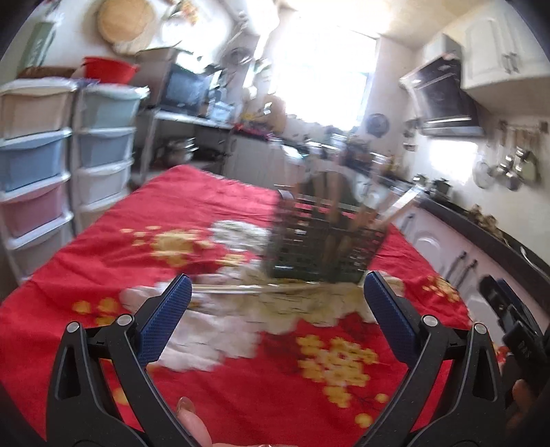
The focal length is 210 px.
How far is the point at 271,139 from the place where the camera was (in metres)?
1.915

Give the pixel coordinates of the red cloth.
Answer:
[241,378]

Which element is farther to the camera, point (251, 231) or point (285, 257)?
point (251, 231)

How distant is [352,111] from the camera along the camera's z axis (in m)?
2.266

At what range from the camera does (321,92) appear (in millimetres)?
2252

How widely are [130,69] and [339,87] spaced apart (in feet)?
7.855

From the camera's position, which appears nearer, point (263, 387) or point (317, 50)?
point (263, 387)

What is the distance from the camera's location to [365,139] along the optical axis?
224.4 centimetres

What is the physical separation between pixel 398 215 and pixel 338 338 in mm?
191

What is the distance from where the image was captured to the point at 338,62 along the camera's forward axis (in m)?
2.093

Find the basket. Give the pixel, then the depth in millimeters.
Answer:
(323,241), 283 millimeters

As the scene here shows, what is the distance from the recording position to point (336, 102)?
7.436 ft

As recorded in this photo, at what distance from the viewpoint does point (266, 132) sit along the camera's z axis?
2.213 metres

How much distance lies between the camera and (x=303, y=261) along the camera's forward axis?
0.292 m

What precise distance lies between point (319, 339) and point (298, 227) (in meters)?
0.139

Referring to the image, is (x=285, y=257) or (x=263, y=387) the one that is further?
(x=285, y=257)

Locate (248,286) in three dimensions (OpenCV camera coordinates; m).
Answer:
(-0.032, 0.083, 0.253)

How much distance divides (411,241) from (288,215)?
30.16 inches

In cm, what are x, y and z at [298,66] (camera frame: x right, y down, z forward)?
(30.6, -194.3, 218.0)
